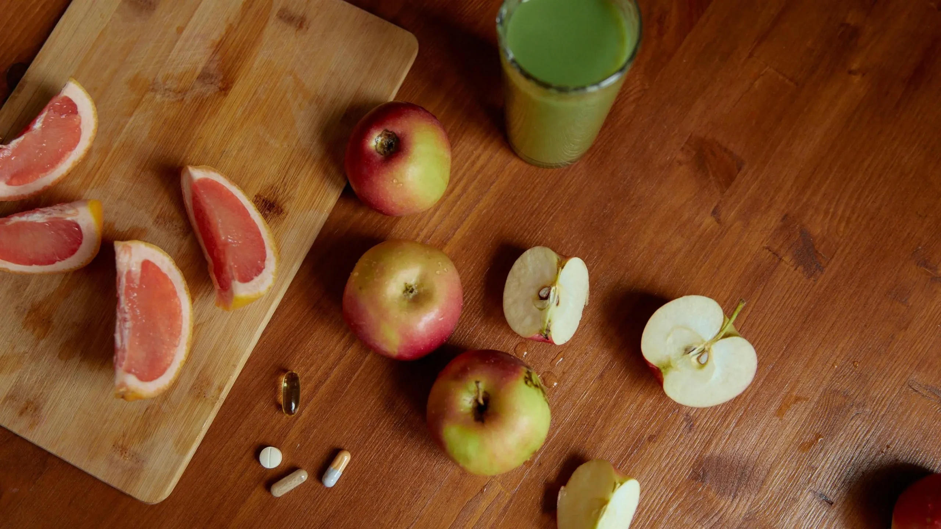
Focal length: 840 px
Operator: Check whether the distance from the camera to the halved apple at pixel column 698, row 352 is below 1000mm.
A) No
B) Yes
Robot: B
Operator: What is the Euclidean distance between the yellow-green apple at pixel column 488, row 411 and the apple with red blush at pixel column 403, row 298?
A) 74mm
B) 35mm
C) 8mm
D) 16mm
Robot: A
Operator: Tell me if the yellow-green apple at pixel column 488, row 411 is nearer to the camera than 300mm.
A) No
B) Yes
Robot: A
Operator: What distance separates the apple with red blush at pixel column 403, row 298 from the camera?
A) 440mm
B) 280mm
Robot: A
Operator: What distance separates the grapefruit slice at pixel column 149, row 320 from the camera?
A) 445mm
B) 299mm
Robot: A
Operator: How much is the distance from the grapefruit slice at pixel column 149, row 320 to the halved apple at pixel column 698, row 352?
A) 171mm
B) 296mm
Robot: B
